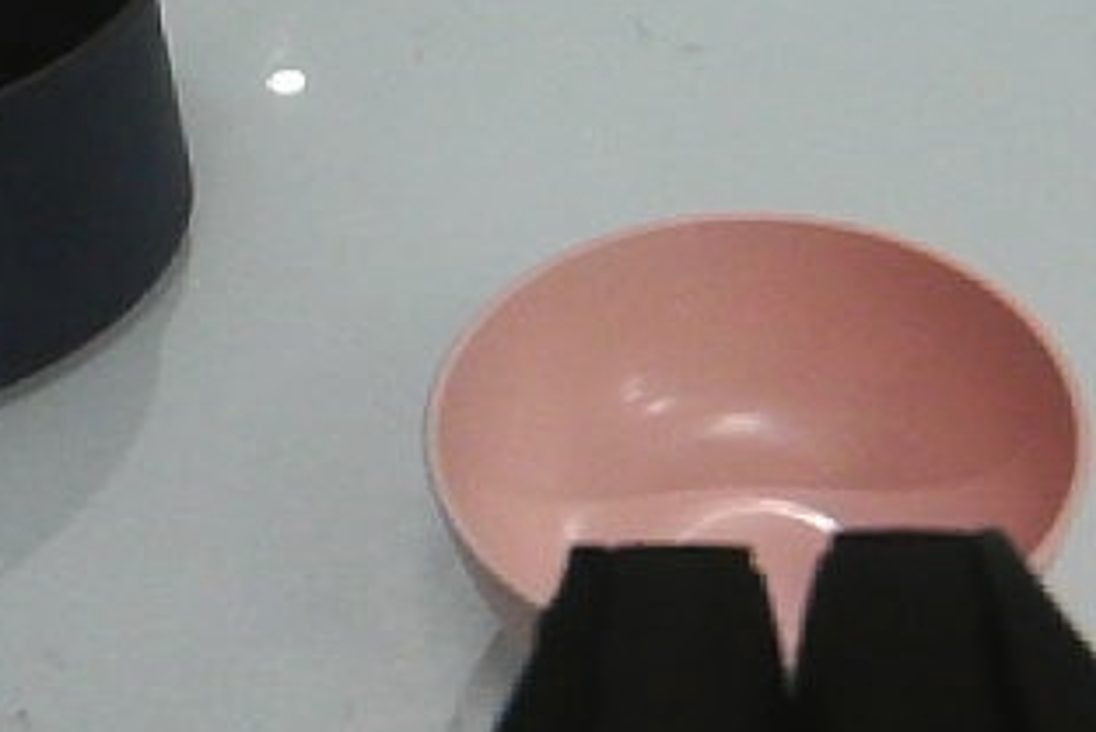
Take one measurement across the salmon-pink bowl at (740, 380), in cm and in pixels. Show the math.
Real span ≈ 13.3 cm
Edge pixels: (433, 402), (1085, 461)
Apparent span = √((1085 - 433)² + (461 - 402)²) = 655 px
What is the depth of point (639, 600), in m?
0.103
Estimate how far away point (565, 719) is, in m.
0.092
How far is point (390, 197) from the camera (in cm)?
50.7
